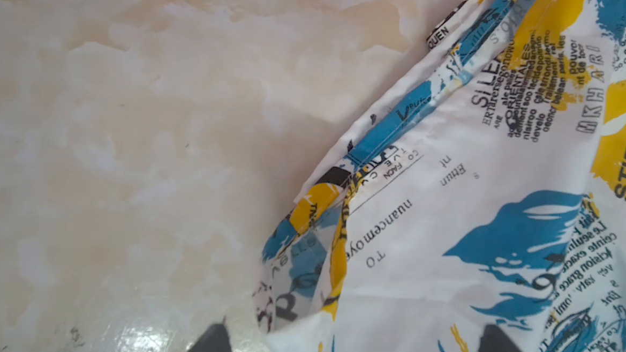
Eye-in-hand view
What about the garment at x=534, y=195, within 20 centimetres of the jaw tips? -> Yes.
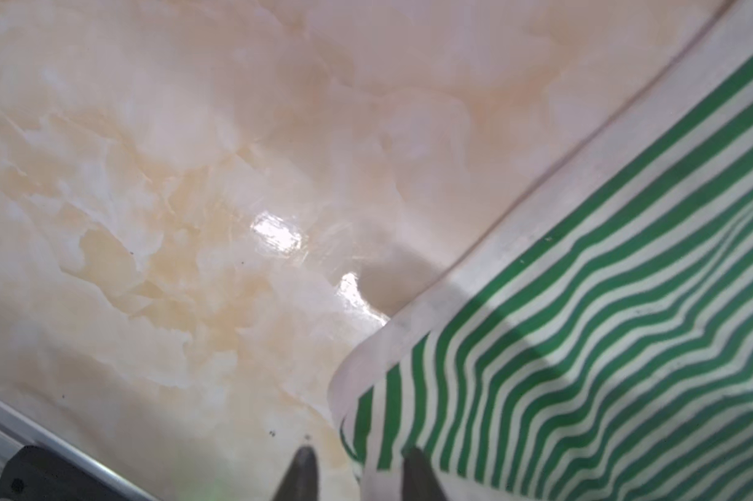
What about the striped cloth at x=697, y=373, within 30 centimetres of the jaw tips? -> Yes.
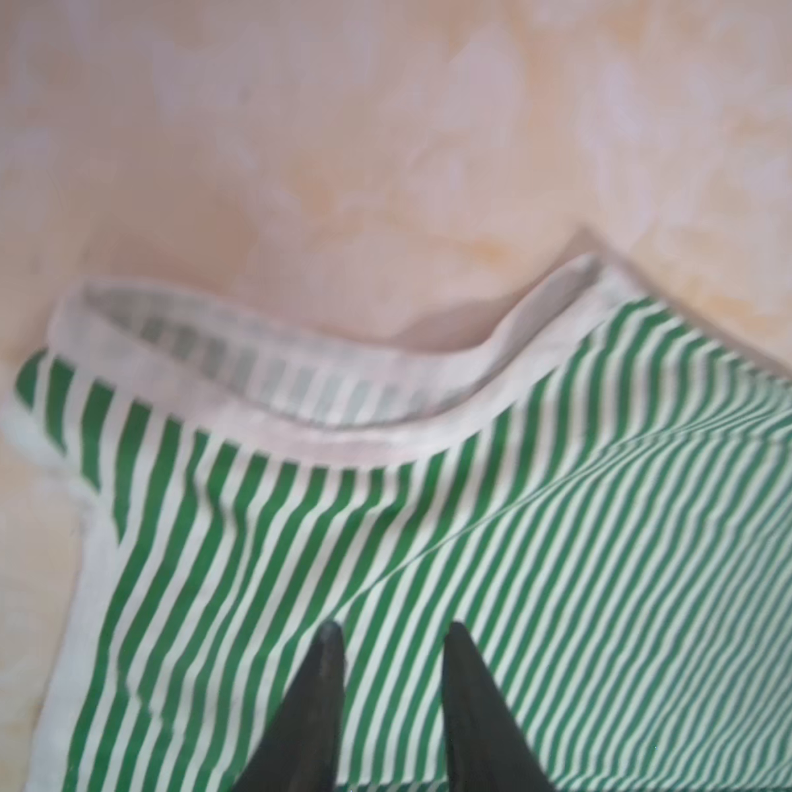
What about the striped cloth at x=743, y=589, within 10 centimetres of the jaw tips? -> No.
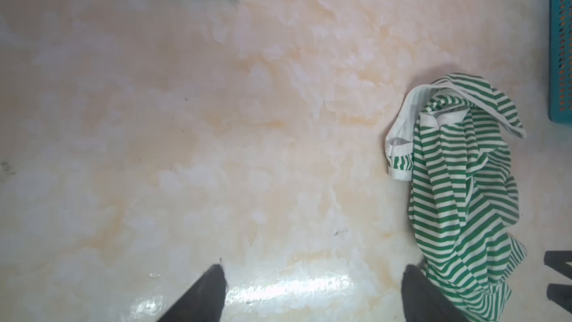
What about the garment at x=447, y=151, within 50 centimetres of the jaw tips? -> Yes.
